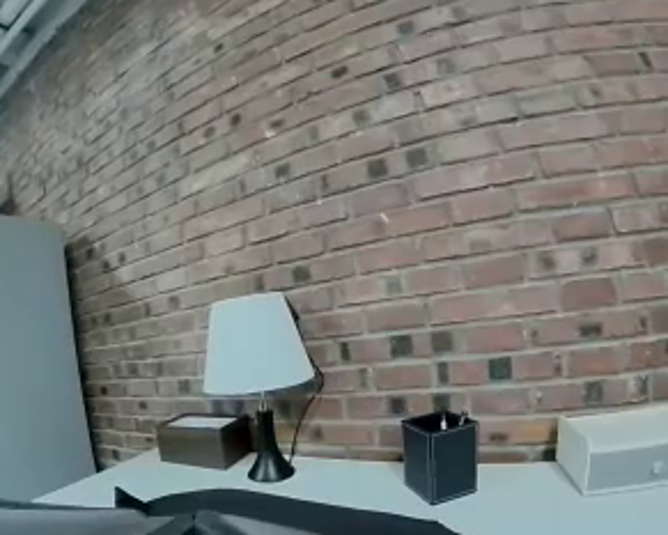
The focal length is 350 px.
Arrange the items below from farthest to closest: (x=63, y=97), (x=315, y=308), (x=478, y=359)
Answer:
(x=63, y=97) → (x=315, y=308) → (x=478, y=359)

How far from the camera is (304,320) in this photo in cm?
76.8

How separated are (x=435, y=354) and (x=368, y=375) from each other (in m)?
0.138

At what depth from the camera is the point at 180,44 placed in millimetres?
938

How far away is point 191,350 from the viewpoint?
0.838m

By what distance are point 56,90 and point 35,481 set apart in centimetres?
154.3

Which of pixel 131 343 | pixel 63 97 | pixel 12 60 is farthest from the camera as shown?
pixel 12 60

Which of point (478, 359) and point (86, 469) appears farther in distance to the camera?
point (86, 469)

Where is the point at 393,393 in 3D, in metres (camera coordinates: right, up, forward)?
(0.130, -0.248, 0.705)

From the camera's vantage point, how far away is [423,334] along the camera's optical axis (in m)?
0.705

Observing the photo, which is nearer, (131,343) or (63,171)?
(131,343)

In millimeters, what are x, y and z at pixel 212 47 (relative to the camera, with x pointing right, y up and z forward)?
(-289, 636, 902)

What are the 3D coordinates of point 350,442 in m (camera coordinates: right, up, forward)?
(0.053, -0.368, 0.713)

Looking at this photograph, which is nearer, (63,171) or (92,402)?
(92,402)

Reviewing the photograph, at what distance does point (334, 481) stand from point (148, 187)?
91.1 centimetres

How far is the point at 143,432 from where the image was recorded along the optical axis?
863 millimetres

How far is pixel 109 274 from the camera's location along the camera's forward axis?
3.109ft

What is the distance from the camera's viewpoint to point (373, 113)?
0.771 metres

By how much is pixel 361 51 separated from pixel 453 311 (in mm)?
583

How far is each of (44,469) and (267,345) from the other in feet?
2.714

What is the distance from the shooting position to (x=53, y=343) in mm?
810

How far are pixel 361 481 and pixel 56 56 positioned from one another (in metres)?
1.929

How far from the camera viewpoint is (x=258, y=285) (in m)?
0.804
